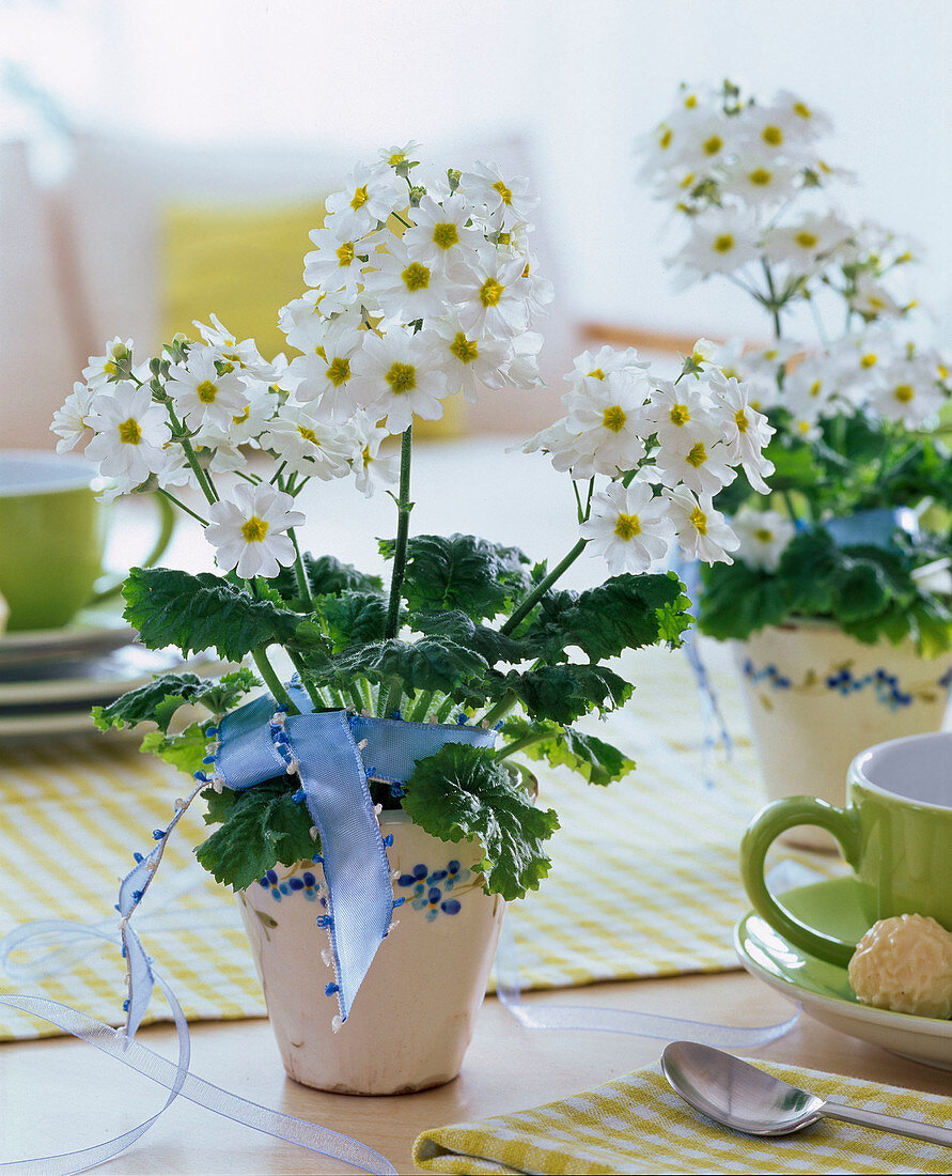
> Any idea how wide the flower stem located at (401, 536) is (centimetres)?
0.3
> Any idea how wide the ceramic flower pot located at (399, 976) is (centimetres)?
9.8
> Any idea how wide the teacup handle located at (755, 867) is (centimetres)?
4.5
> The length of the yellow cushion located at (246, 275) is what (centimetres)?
46.5
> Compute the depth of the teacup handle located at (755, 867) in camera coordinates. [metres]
0.878
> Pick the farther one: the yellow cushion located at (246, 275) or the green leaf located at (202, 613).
yellow cushion
